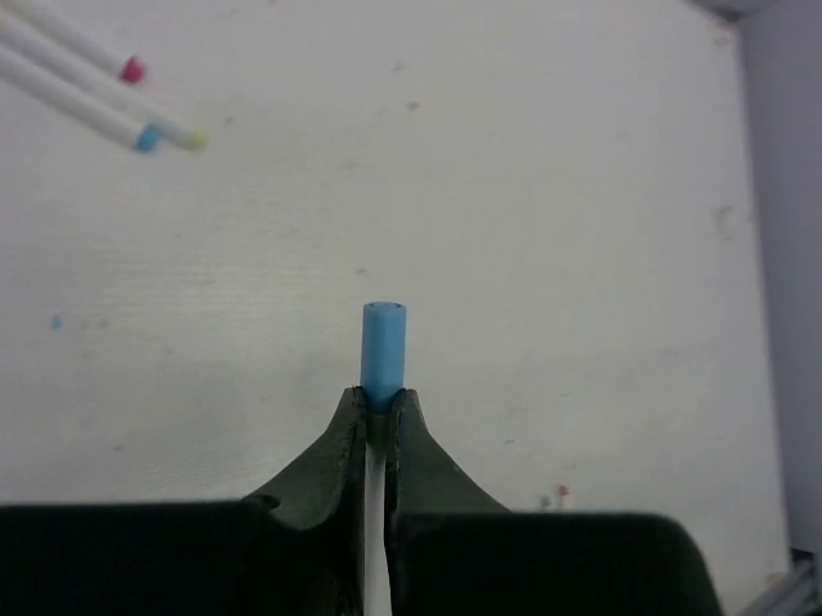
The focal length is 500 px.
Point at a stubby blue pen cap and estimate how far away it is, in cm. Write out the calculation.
Pixel: (380, 359)
Edge pixels: (361, 357), (403, 358)
Apparent size = √((403 − 361)² + (358 − 357)²) = 42 px
Physical size ≈ 1.1 cm
Depth = focal length × physical size ÷ apparent size = 500 × 1.1 ÷ 42 = 13.1 cm
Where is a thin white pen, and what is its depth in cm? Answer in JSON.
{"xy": [138, 135], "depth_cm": 24.1}
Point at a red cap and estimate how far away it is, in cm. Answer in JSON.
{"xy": [135, 69], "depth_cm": 24.1}
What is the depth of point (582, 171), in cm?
44.3
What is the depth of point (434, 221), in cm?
34.6
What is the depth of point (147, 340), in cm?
24.2
